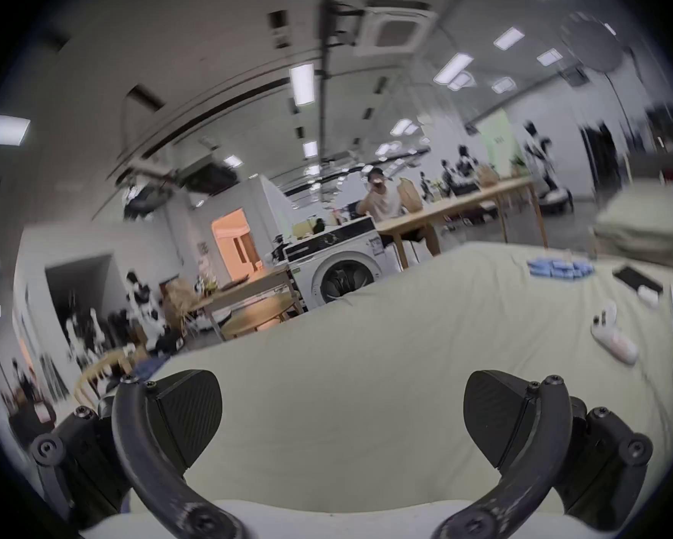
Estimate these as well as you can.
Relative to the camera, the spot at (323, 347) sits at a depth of 55 centimeters.
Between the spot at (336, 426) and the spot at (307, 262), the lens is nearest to the spot at (336, 426).
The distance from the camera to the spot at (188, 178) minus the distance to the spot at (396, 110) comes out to -81 centimeters.
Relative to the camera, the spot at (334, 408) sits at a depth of 33 centimeters.
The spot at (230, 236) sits 576 centimeters from the camera.
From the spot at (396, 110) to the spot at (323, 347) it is 667 centimeters.
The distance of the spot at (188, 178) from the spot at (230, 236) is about 209 centimeters.
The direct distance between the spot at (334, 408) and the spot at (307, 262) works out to 102 centimeters.
